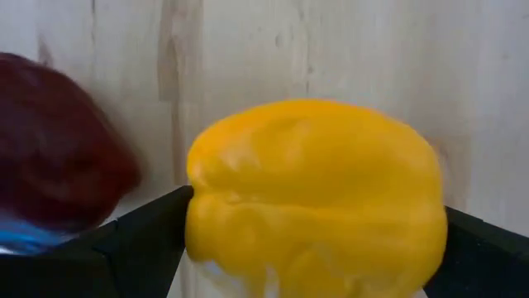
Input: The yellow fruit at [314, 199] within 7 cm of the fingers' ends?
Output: Yes
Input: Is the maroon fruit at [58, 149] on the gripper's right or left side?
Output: Left
